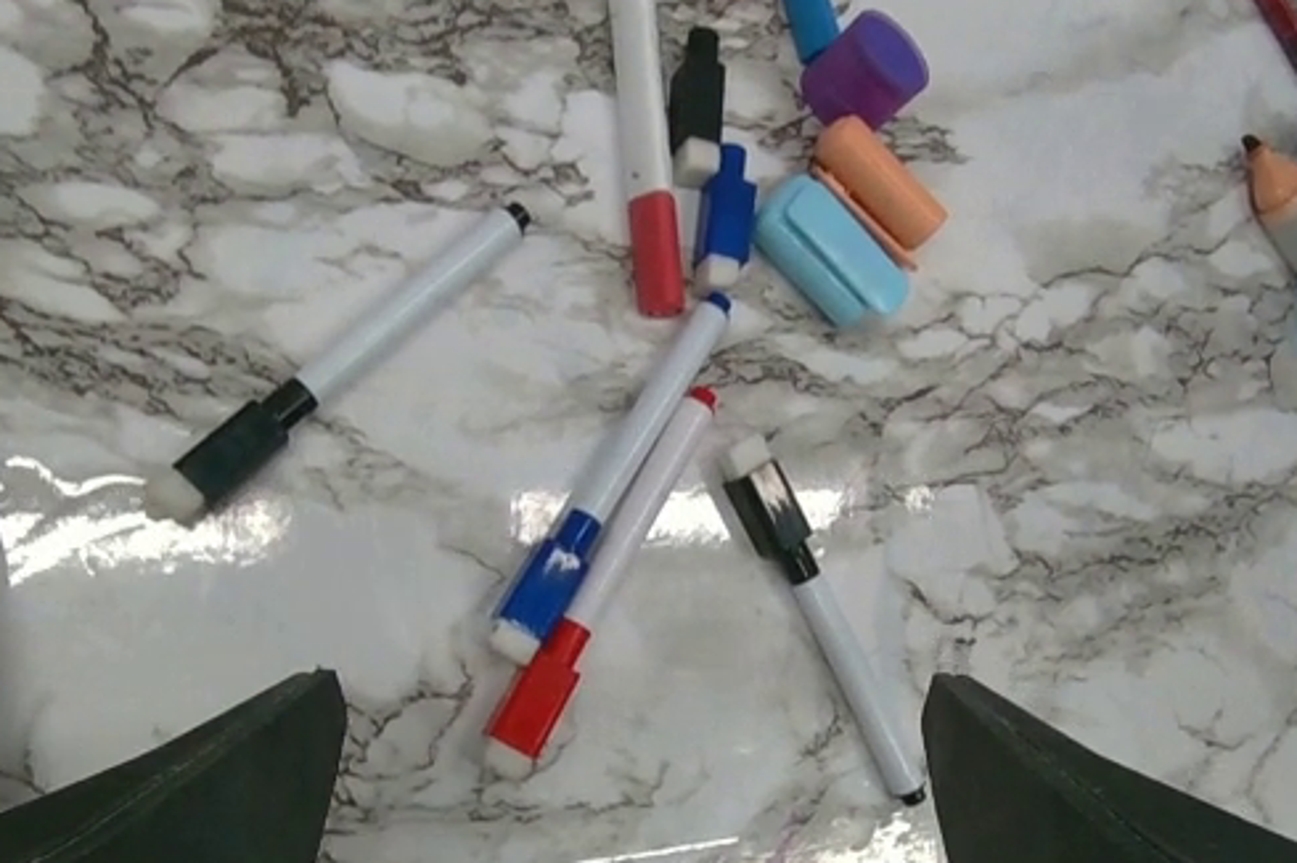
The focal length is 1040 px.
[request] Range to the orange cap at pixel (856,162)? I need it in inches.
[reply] 11.1 inches
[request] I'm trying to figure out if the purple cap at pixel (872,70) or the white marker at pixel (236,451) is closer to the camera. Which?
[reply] the white marker
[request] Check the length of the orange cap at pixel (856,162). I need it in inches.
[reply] 1.6 inches
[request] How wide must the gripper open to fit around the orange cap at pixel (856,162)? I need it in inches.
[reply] 0.7 inches
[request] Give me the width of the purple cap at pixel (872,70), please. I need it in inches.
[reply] 1.2 inches
